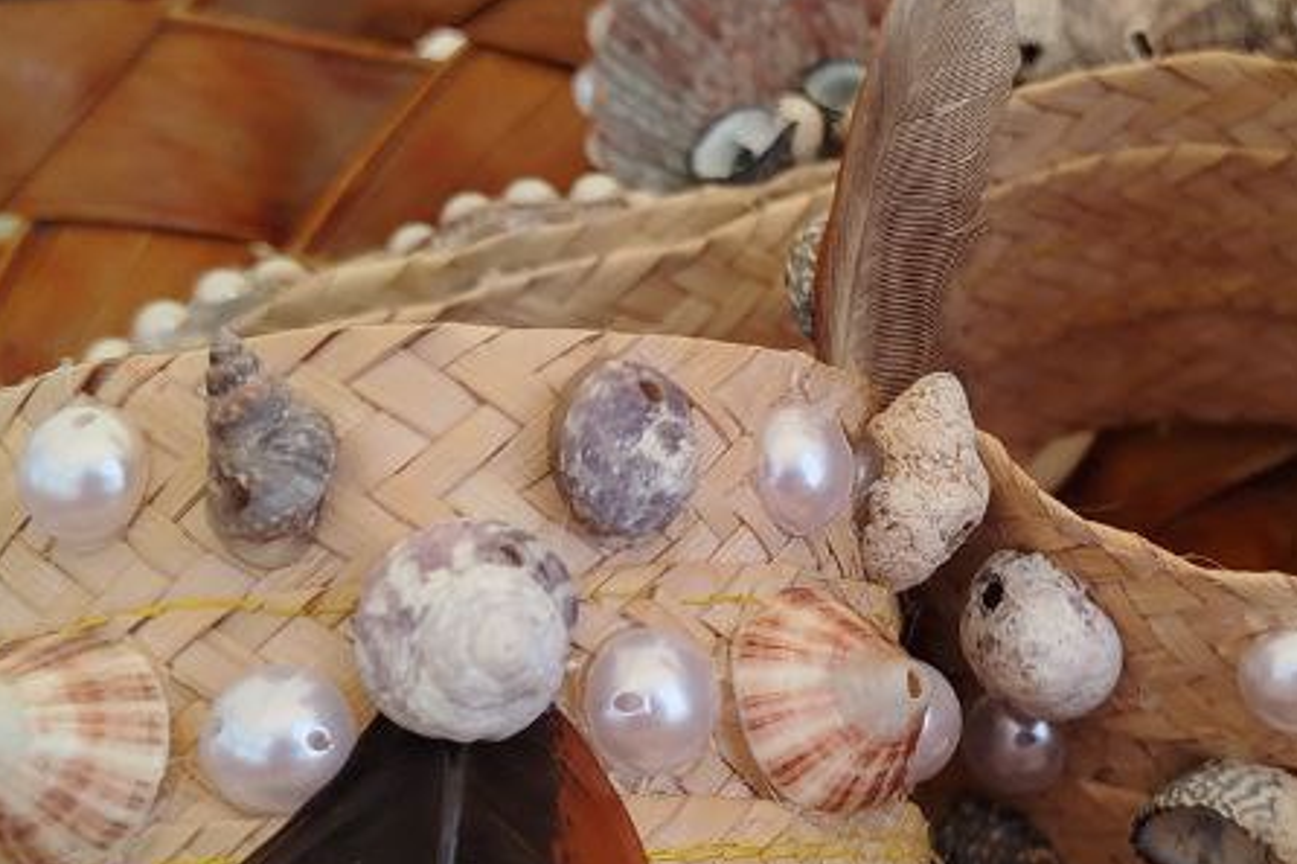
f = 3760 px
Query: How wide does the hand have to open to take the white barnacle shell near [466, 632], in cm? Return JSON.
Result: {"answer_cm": 1.9}
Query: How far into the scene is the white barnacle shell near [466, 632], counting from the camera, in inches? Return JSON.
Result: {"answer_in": 12.3}
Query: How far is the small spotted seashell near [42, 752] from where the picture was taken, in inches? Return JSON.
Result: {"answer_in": 12.5}
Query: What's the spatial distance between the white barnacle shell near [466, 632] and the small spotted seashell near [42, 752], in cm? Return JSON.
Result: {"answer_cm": 3.9}
